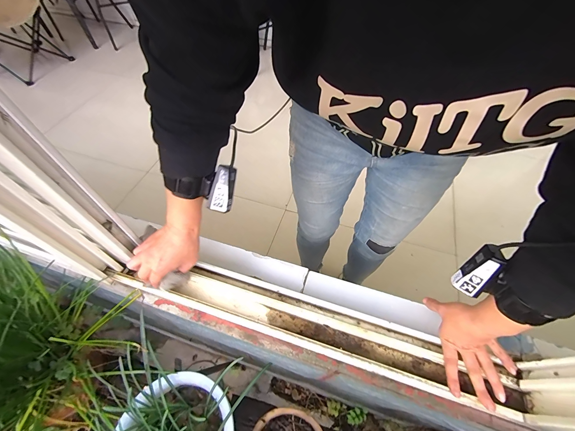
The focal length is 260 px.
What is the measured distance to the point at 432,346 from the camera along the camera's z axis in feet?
1.44

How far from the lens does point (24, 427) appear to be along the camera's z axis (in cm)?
46.5

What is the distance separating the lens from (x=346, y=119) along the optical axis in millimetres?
228

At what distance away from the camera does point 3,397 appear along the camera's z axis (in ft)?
1.58

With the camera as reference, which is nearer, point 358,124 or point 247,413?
point 358,124

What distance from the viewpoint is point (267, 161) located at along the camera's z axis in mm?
1257

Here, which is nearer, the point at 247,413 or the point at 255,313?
the point at 255,313

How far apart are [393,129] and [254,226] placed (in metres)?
1.01

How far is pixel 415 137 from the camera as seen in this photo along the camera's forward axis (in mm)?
229

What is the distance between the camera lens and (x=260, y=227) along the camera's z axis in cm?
120.3

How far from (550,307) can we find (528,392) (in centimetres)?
21.6

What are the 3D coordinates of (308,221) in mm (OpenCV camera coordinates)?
(52, 14, 632)

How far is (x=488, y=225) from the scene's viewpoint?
112.0 centimetres

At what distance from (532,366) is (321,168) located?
17.38 inches

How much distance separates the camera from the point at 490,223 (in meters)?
1.12

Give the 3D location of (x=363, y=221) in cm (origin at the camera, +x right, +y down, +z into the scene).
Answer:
(18.6, 1.3, 63.3)

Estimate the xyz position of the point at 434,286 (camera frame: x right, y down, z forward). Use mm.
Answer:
(607, 292, 1066)

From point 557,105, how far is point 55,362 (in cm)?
80.4

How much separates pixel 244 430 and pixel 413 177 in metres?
0.69

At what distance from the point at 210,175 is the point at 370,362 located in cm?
38.3

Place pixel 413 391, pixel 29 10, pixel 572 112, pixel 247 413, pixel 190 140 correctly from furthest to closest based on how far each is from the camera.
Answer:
pixel 29 10 → pixel 247 413 → pixel 413 391 → pixel 190 140 → pixel 572 112

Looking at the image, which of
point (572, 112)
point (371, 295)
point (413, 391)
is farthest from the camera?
point (371, 295)

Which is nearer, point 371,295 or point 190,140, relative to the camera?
point 190,140
